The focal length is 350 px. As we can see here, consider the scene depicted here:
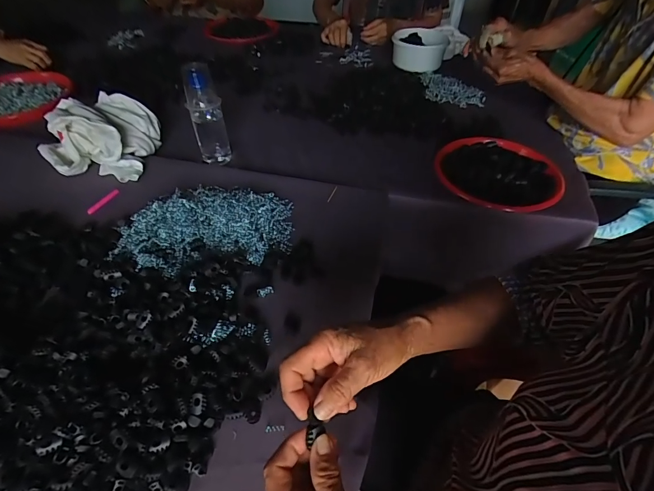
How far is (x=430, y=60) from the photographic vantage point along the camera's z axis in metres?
1.03

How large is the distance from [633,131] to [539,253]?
0.28 metres

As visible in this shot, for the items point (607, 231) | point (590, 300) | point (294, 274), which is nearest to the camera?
point (590, 300)

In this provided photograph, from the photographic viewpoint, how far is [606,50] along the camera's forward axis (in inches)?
29.58

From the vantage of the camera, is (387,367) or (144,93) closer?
(387,367)

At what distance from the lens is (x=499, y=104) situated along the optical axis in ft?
2.90

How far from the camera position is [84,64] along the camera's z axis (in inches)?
38.82

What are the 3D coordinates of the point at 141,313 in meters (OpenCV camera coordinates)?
(-0.219, 0.081, 0.418)

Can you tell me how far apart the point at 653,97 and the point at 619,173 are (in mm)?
153

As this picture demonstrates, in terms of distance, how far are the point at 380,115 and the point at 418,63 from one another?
0.30 meters

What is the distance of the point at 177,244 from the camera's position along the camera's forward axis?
54.0 cm

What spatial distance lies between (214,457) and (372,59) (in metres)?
1.13

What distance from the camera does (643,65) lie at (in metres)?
0.65

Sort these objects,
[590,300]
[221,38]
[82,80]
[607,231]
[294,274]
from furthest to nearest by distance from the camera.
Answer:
[221,38], [82,80], [607,231], [294,274], [590,300]

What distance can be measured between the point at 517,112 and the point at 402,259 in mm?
472

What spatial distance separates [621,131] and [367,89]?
1.840ft

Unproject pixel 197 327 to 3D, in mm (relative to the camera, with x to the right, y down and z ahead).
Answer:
(-154, 97, 419)

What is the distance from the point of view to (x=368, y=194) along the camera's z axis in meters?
0.67

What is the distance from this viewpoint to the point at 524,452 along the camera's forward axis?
9.53 inches

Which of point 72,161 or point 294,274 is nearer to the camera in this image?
point 294,274

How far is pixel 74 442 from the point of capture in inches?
12.99

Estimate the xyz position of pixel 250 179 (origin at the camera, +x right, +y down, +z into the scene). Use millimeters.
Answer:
(-144, -124, 665)

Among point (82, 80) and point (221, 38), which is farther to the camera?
point (221, 38)
